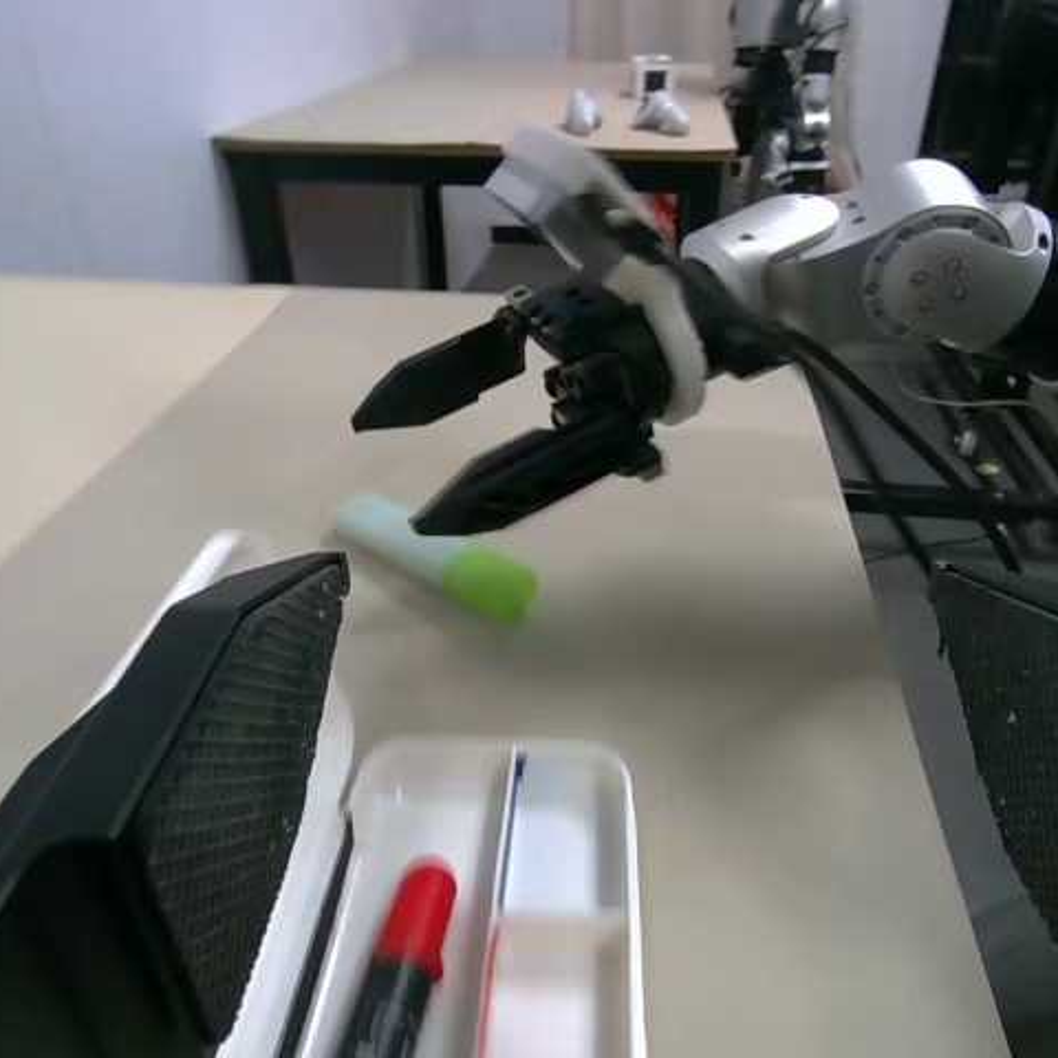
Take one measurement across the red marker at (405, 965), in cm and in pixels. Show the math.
True span: about 1.9 cm
Edges: (373, 953), (439, 978)
Span in pixels = sqrt((439 - 373)^2 + (978 - 953)^2) = 71 px
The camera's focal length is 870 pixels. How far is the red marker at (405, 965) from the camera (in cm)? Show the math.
Depth = focal length * true span / span in pixels = 870 * 1.9 / 71 = 23.3 cm
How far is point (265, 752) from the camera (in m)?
0.077
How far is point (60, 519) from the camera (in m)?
0.447
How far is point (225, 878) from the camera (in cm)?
6.9
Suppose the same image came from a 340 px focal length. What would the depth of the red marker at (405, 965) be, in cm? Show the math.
Depth = focal length * true span / span in pixels = 340 * 1.9 / 71 = 9.1 cm
